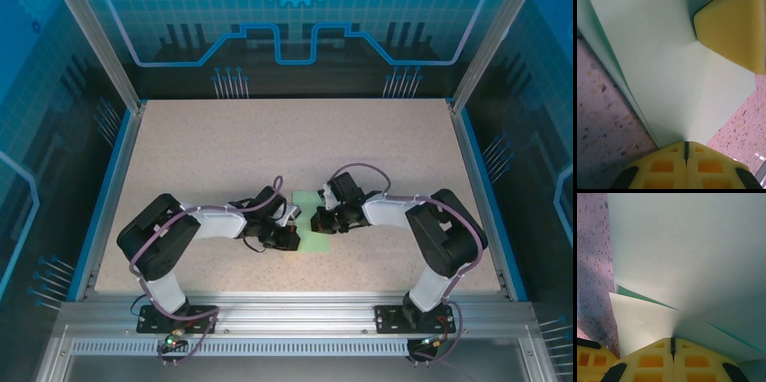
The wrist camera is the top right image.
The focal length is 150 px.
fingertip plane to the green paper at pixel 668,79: 0.5 centimeters
